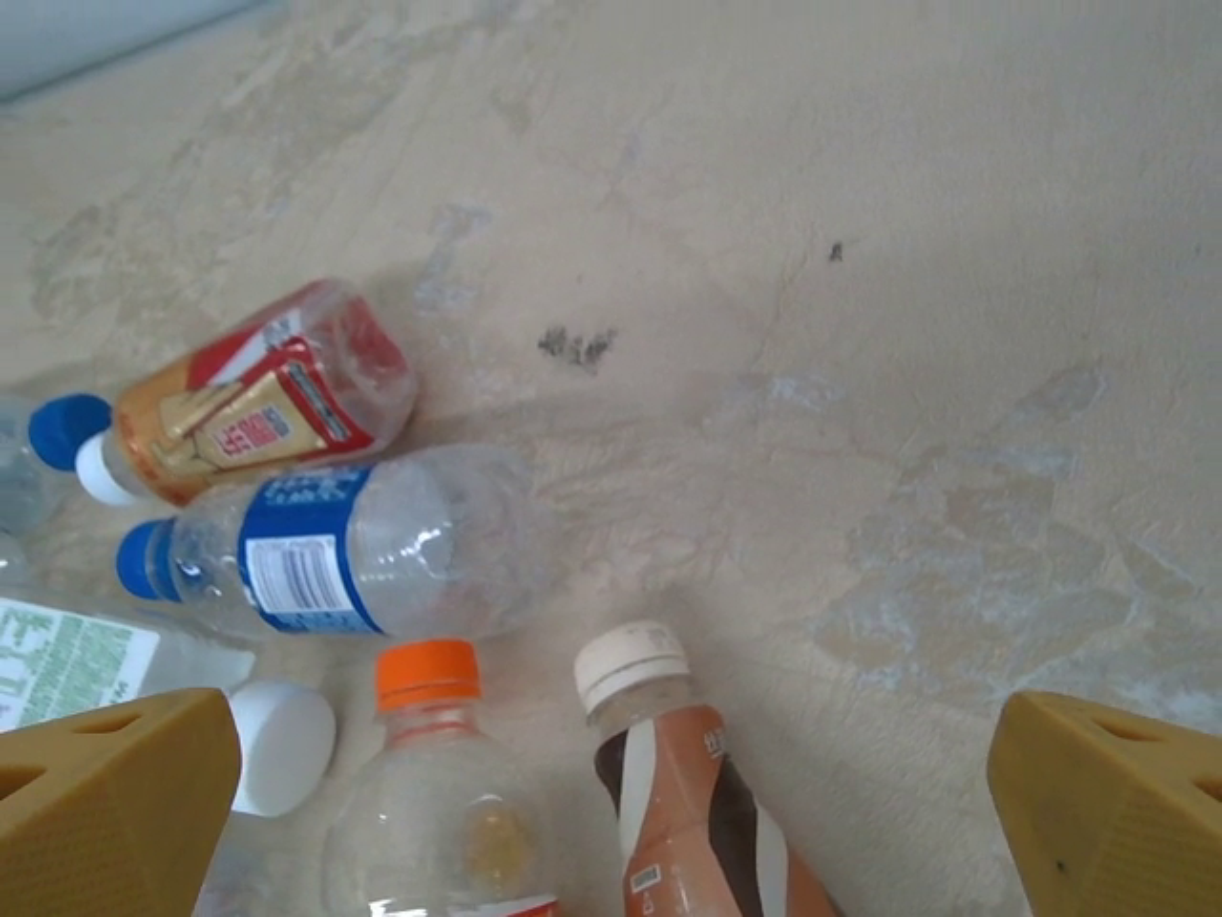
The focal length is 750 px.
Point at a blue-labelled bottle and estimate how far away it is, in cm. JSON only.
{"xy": [422, 545], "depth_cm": 21.1}
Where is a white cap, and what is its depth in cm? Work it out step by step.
Pixel: (642, 650)
Edges: (578, 681), (677, 640)
Span in pixels = √((677 − 578)² + (681 − 640)²) = 107 px
Real span ≈ 3.0 cm
Distance from the camera = focal length × real span ÷ span in pixels = 750 × 3.0 ÷ 107 = 21.0 cm
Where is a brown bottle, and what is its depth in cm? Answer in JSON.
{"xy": [707, 851], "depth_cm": 17.2}
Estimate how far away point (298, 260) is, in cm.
35.7
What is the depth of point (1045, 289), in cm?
23.6
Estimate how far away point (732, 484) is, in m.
0.248
